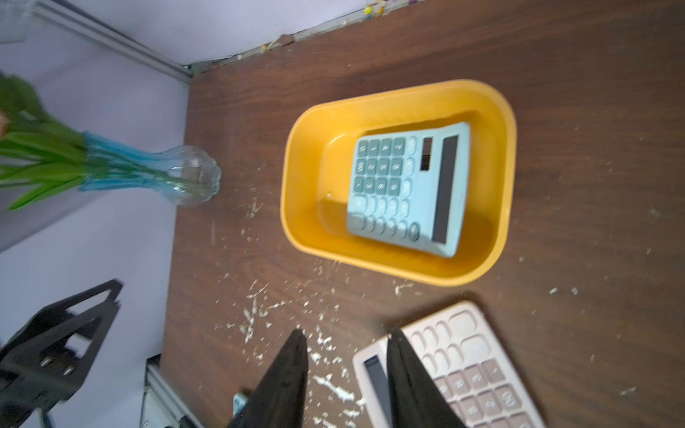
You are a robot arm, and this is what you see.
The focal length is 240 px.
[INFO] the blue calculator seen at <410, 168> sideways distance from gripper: right: 7.0 centimetres
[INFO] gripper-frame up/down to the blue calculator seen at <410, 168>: up: 1.1 centimetres
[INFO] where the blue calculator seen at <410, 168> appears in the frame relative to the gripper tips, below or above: above
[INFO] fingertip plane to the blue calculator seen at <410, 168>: 18.4 centimetres
